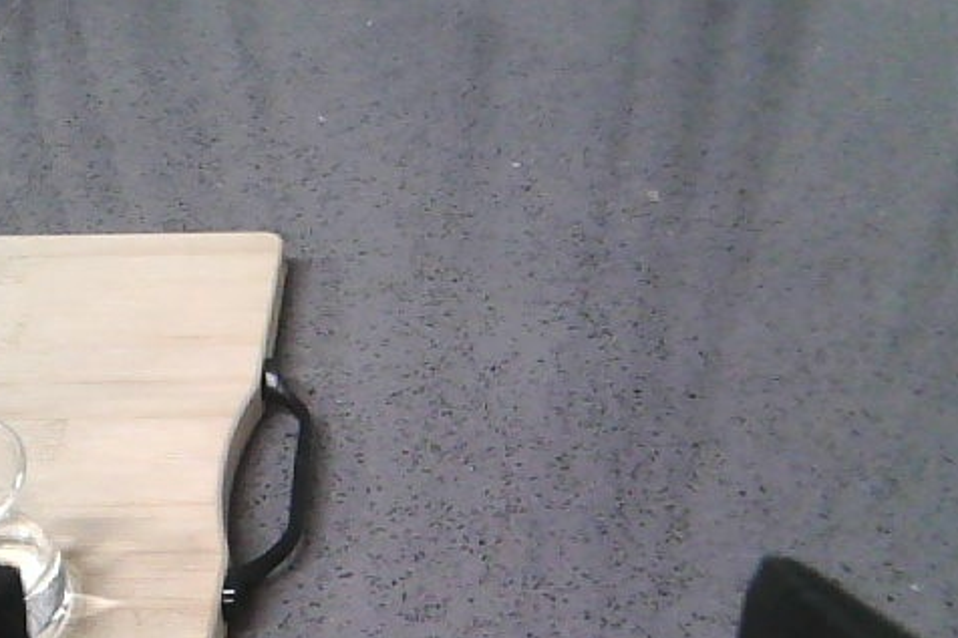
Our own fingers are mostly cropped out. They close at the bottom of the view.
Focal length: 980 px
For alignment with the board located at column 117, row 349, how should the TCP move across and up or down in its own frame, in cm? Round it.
Go 11 cm left and 6 cm down.
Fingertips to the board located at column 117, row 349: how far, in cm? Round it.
Around 30 cm, I'd say.
